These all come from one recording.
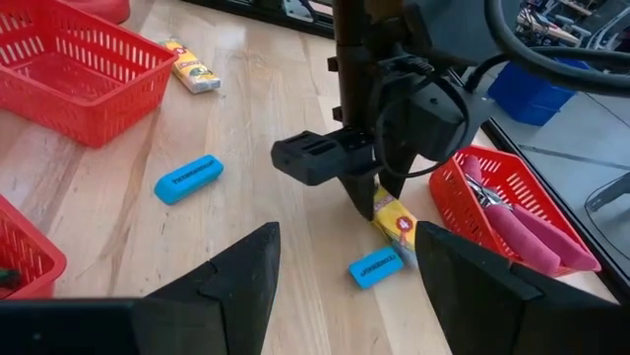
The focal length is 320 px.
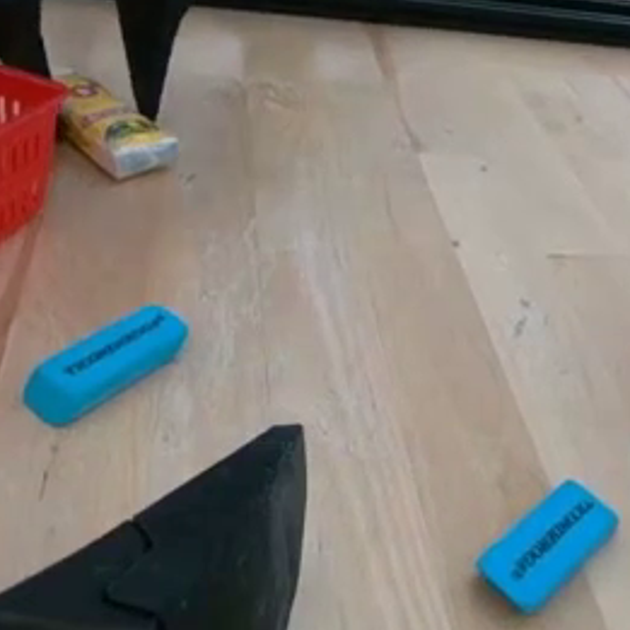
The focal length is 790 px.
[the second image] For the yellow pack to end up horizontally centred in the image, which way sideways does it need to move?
right

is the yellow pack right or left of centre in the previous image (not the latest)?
left

